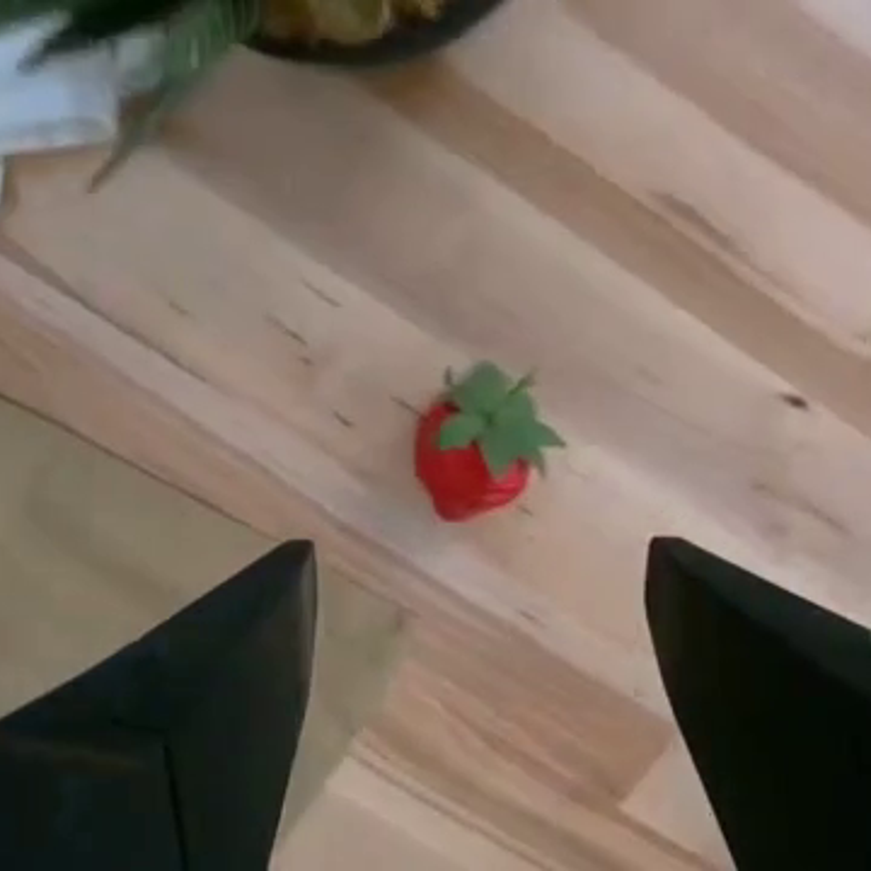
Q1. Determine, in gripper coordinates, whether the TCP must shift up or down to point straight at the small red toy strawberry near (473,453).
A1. down

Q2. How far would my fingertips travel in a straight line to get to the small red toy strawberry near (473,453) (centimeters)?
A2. 10.2cm

